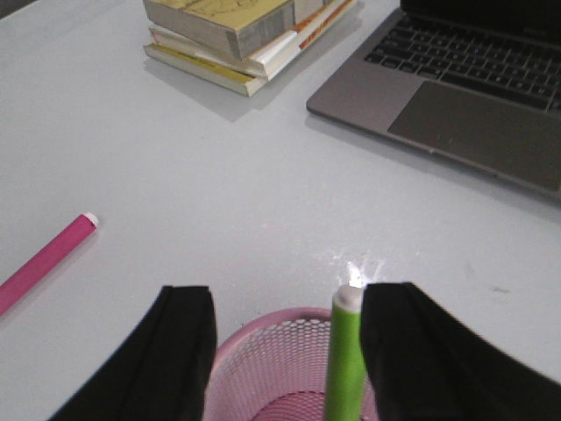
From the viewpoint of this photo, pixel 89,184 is 378 millimeters away.
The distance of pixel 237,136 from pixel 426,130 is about 169 millimeters.
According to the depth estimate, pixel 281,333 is 222 millimeters from the camera.
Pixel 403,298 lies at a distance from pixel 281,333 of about 134 millimeters.
